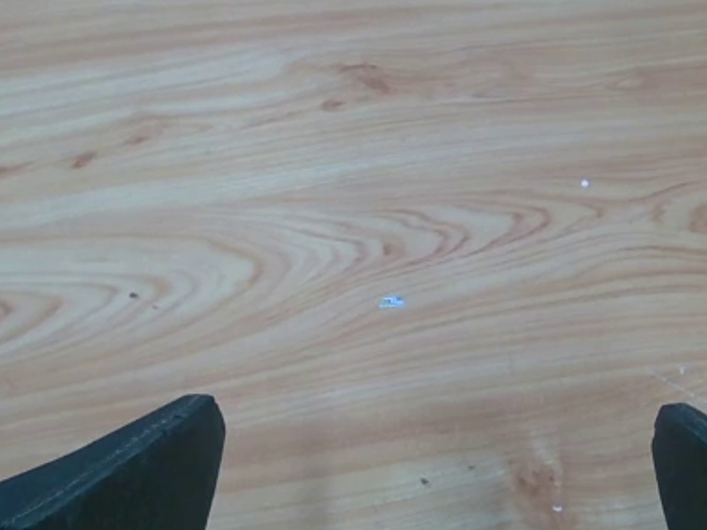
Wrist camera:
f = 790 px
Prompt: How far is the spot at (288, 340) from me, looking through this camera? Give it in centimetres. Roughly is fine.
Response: 25 centimetres

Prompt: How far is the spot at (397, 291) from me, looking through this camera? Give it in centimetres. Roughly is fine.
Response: 26 centimetres

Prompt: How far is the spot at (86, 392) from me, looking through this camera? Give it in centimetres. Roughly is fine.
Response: 25 centimetres

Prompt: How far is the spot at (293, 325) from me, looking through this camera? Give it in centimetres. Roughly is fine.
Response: 25 centimetres

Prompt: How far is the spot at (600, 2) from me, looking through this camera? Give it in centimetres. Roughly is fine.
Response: 33 centimetres

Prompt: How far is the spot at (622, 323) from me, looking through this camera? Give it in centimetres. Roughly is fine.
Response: 24 centimetres

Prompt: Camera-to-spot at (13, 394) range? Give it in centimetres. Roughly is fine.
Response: 25 centimetres

